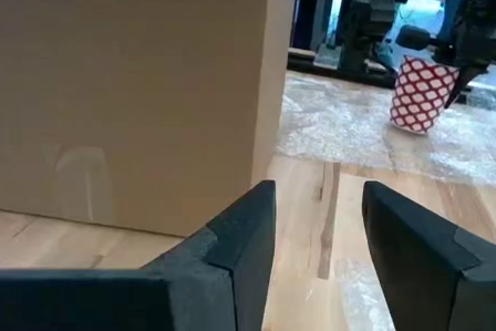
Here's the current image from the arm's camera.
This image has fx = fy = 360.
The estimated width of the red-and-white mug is 7.7 centimeters.
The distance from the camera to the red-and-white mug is 52.4 centimeters.
